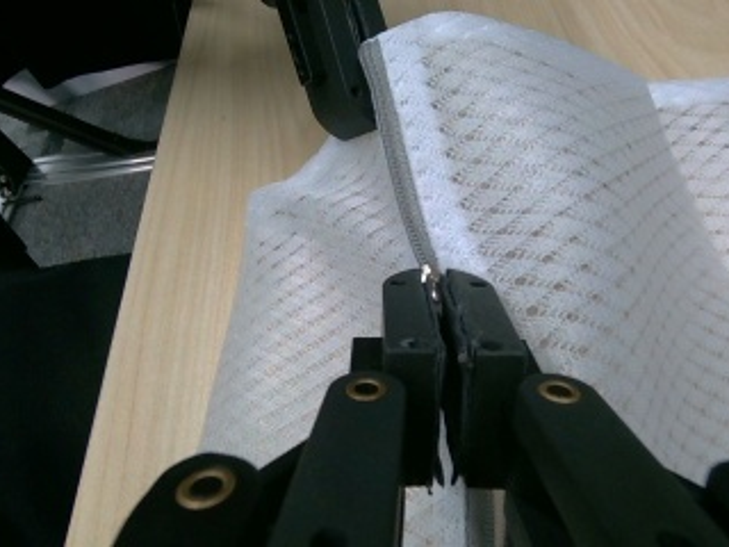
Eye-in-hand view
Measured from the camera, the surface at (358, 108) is 147 mm away.
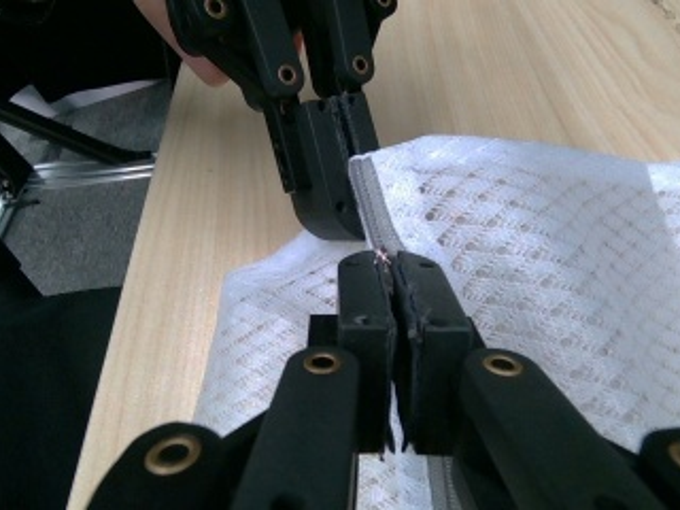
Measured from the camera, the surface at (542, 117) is 210 mm away.
